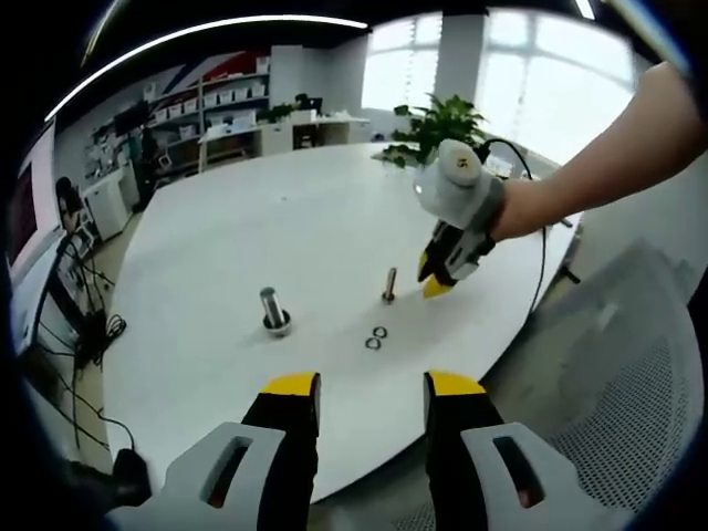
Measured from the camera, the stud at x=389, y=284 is 32.0 cm away.
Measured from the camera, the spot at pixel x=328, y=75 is 382.3 cm away.
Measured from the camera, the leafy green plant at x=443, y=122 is 79.0 cm away.
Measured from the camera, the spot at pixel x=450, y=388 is 8.6 cm away.
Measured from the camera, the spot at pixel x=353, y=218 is 52.5 cm away.
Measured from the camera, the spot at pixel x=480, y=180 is 18.2 cm away.
